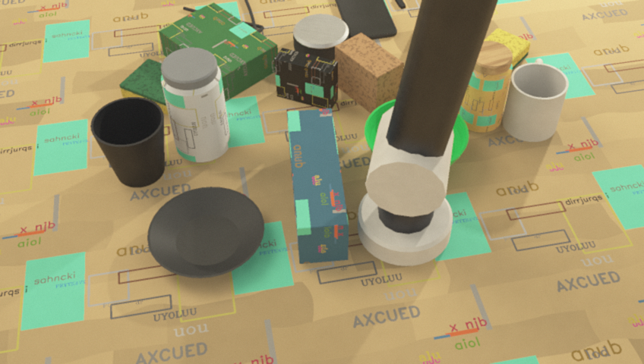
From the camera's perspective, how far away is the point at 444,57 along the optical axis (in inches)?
27.90

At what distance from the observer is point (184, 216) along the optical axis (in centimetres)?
96.6

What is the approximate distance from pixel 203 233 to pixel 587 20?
28.20 inches

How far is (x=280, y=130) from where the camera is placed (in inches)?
42.51

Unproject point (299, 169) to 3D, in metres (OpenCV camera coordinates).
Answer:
(-0.027, -0.015, 0.935)

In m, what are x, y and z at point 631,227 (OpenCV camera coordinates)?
(0.382, 0.057, 0.953)

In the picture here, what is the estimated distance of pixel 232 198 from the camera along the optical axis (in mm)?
973

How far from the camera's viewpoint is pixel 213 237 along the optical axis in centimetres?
94.8

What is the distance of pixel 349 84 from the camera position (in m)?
1.106

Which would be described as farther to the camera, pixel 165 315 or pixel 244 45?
pixel 244 45

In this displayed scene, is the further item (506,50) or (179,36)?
(179,36)

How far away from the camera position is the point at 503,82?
1002mm

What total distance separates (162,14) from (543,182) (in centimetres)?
66.9

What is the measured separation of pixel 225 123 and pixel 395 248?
0.289 metres

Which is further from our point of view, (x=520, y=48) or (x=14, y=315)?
(x=520, y=48)

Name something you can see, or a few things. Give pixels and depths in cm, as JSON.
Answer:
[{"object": "box", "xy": [367, 72], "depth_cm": 105.2}]

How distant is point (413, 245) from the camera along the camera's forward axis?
35.30 inches
